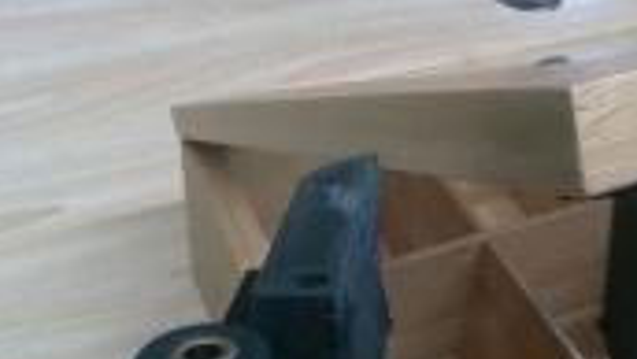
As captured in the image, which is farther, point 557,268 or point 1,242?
point 1,242

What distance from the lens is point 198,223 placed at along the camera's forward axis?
0.301 m

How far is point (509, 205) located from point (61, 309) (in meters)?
0.195

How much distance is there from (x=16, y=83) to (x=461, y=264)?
0.272 meters

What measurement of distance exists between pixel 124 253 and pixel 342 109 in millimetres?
207

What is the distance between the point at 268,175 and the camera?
297 mm

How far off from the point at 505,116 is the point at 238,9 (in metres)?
0.422

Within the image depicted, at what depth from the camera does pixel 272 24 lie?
488 millimetres

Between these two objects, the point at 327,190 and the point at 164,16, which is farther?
the point at 164,16

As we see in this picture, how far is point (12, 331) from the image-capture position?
0.319 meters

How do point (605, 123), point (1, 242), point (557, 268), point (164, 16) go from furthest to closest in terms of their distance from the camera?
1. point (164, 16)
2. point (1, 242)
3. point (557, 268)
4. point (605, 123)

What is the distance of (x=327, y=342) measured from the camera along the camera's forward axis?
0.076 m

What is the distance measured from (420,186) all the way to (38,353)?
6.08 inches

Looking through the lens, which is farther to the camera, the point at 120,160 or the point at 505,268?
the point at 120,160

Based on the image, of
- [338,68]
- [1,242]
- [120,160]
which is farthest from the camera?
[338,68]

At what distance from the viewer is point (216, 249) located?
0.926 feet

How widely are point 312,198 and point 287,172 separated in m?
0.202

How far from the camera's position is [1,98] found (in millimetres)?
424

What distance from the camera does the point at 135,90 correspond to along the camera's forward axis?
434mm

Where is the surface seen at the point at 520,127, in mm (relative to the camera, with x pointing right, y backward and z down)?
(24, -93, -6)

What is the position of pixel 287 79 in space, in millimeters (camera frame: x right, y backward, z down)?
(-15, -449, -55)

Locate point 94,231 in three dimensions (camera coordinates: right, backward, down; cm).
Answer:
(-9.4, -35.9, 2.3)

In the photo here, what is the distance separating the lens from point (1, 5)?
1.597ft
